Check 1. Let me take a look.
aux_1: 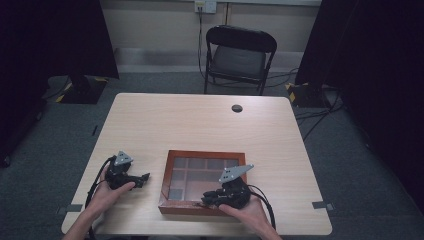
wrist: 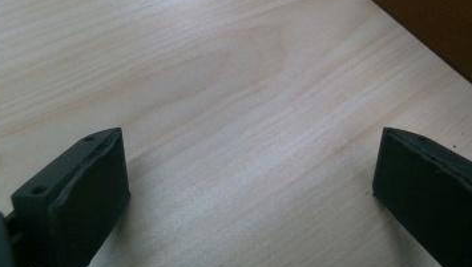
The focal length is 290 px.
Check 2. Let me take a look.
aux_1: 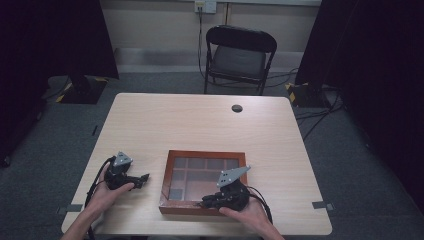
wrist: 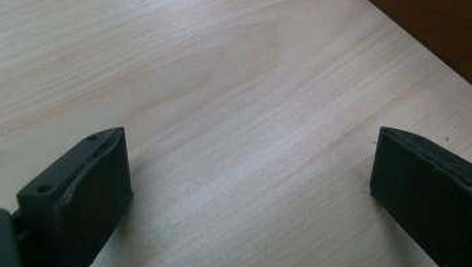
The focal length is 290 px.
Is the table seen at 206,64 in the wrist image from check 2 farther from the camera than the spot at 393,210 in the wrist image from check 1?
yes
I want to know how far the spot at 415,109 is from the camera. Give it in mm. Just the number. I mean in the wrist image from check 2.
123
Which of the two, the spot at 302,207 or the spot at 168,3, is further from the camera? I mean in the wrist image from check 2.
spot at 168,3
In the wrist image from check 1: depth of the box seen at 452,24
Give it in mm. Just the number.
122
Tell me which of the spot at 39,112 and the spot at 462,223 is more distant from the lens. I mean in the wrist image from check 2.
spot at 39,112
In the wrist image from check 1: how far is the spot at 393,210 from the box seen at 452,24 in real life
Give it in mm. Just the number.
88
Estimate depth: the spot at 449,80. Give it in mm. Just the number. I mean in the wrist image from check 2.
129
